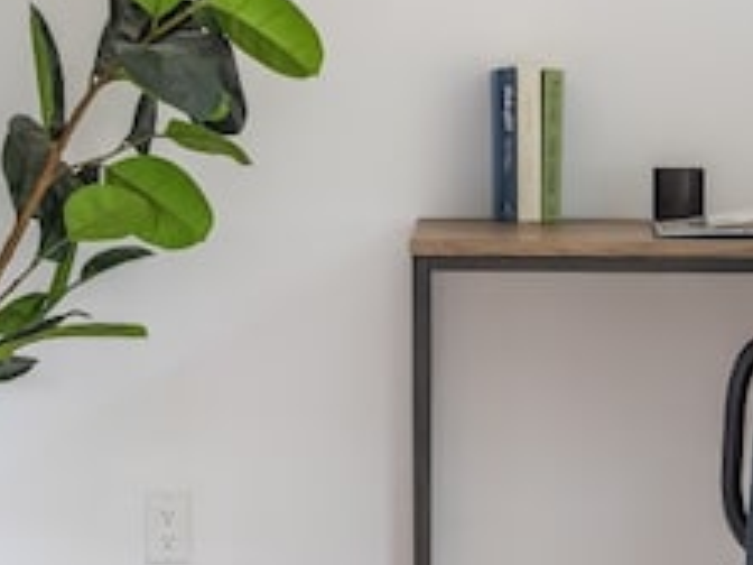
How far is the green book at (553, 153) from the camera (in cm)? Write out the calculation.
Opposite edges: (552, 66), (552, 221)
Physical span: about 22.3 cm
Apparent span = 221 - 66 = 155 px
Focal length: about 1750 px
Distance = focal length * physical span / apparent span = 1750 * 22.3 / 155 = 251.8 cm
